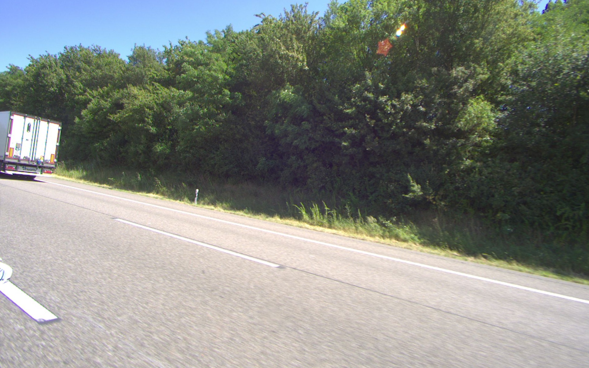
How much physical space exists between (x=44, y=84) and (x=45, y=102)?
2.53 metres

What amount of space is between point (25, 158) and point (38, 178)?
10.3ft

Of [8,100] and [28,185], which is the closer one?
[28,185]

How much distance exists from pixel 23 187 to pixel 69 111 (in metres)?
31.7

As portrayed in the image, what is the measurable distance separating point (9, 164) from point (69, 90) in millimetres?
26766

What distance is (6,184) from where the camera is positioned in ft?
51.1

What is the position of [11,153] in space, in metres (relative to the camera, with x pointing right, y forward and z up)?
(-16.48, 17.53, 2.16)

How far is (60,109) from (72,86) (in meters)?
3.47

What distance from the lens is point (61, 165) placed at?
59.3ft

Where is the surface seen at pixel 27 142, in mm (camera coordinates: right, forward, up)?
(-16037, 18117, 2895)

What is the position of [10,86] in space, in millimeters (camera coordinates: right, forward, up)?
(-46052, 48939, 16513)

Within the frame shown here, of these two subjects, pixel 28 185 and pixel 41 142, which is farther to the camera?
pixel 41 142

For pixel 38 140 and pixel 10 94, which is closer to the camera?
pixel 38 140

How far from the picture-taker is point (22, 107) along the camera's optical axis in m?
43.5

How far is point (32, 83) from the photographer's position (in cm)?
4409

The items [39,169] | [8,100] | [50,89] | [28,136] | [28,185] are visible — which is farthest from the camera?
[8,100]

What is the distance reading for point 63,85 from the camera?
126 feet

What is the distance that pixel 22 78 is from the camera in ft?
164

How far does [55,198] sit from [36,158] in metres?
8.75

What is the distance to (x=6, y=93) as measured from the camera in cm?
4911

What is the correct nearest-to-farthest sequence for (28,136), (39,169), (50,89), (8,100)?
(28,136) → (39,169) → (50,89) → (8,100)

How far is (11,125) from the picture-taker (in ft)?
58.3

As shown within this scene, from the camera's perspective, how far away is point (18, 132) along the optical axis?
760 inches
